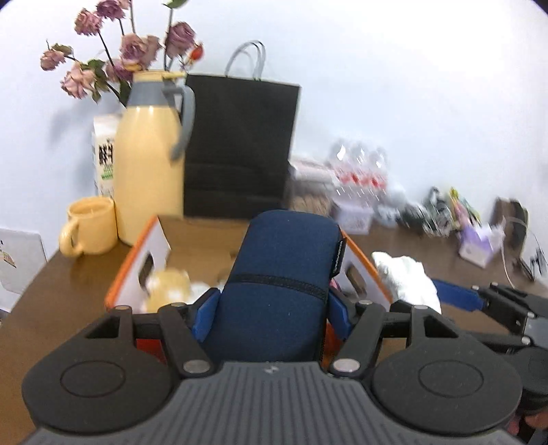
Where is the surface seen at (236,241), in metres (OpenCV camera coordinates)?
(-0.062, 0.021, 0.441)

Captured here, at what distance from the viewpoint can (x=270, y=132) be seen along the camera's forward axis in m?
0.52

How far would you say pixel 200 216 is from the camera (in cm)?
57.7

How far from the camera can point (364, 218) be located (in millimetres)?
629

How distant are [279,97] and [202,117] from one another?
0.17 m

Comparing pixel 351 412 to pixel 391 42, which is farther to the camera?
pixel 391 42

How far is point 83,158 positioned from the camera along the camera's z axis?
0.56m

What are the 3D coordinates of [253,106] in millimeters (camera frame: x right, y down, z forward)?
(-40, -259, 498)

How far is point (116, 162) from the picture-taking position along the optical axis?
0.37 metres

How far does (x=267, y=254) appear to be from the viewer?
0.471 feet

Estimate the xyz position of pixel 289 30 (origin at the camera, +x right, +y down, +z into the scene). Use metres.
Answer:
(0.044, -0.511, 0.511)

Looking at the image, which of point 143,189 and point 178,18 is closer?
point 143,189

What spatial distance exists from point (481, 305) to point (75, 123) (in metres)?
0.90

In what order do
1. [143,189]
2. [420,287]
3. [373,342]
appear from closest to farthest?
[373,342]
[420,287]
[143,189]

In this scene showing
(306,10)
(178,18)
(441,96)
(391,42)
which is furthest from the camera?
(441,96)

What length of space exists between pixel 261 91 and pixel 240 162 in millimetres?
162

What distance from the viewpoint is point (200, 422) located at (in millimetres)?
39

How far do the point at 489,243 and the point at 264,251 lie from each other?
757mm

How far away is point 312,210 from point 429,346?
0.54 meters

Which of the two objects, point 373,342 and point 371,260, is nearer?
point 373,342

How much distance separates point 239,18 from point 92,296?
0.68 m

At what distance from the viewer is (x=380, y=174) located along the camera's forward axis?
0.67 m

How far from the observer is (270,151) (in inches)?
21.25
